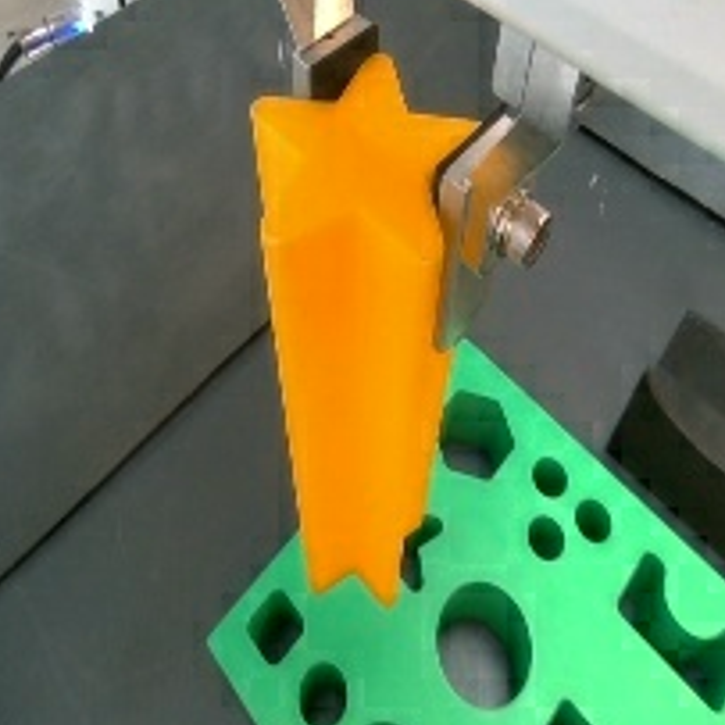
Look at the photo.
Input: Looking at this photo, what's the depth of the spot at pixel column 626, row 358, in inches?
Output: Depth: 18.0 in.
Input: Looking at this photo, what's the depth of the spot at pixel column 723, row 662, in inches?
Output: Depth: 12.7 in.
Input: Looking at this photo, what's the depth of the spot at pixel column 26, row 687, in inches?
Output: Depth: 13.7 in.
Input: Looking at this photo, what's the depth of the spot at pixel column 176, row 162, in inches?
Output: Depth: 16.8 in.
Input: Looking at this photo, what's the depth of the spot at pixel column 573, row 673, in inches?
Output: Depth: 11.9 in.
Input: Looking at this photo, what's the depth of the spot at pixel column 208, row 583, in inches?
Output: Depth: 14.8 in.
